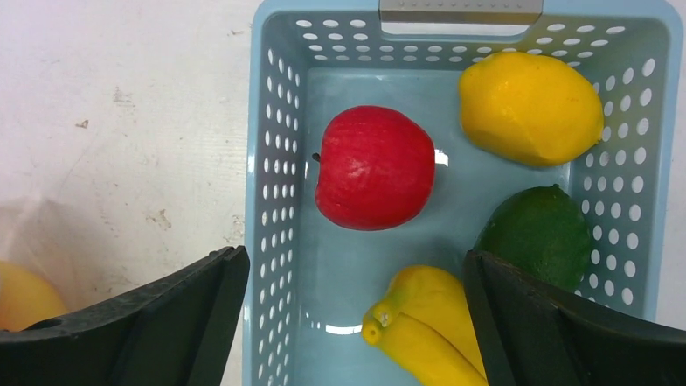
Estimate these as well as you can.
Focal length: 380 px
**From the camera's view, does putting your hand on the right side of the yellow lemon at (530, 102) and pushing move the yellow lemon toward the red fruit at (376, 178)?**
Yes.

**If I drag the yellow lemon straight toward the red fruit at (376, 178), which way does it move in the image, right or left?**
Left.

